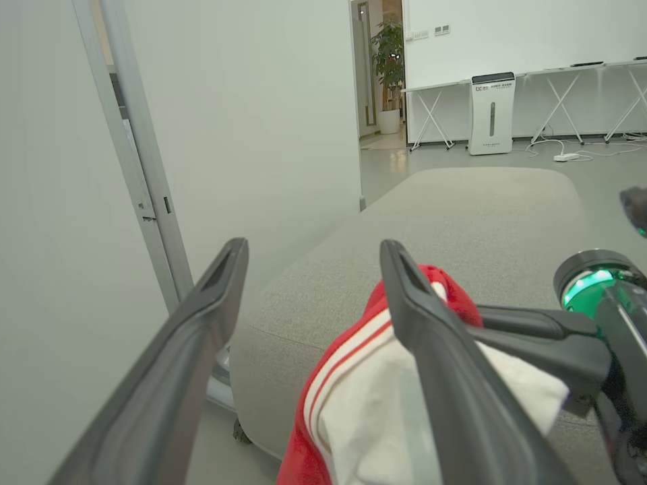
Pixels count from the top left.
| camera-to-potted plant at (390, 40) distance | 4070 mm. |
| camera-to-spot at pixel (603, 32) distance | 2708 mm. |
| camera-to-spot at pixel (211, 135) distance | 743 mm. |
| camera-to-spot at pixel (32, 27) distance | 428 mm. |
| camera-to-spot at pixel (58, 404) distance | 515 mm. |
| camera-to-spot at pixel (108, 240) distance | 567 mm. |
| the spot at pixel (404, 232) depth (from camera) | 689 mm. |
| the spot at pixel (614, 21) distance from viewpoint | 2645 mm. |
